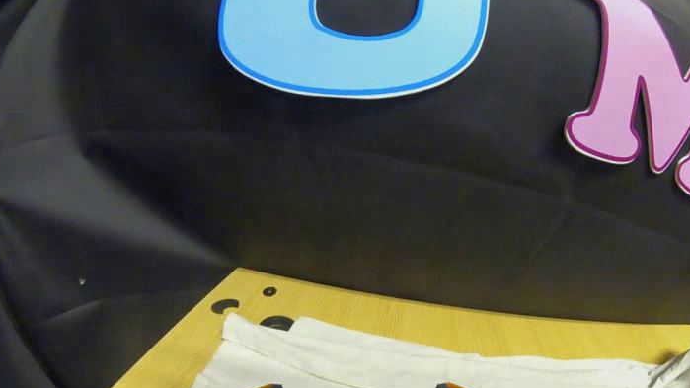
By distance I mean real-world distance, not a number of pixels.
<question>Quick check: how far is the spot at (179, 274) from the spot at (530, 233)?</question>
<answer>roughly 58.0 centimetres</answer>
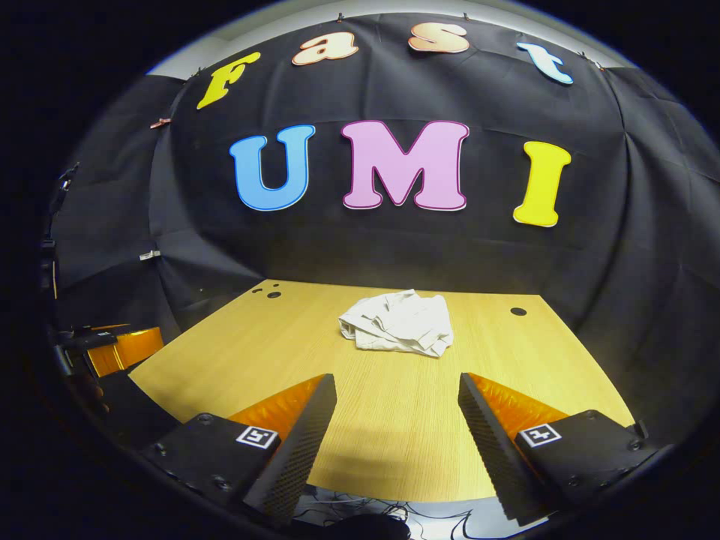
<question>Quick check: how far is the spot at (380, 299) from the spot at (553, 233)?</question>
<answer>roughly 61.4 centimetres</answer>
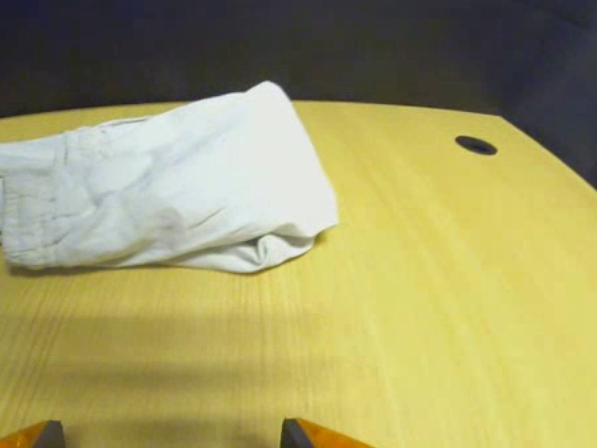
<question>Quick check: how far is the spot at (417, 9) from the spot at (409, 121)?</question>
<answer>roughly 17.2 centimetres</answer>
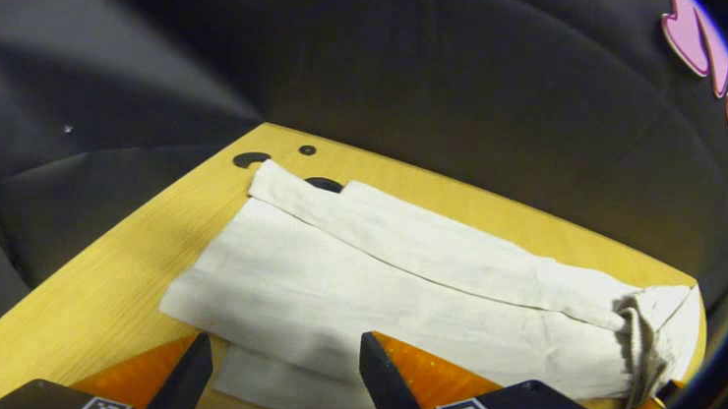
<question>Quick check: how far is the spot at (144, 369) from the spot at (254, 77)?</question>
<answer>roughly 39.2 centimetres</answer>
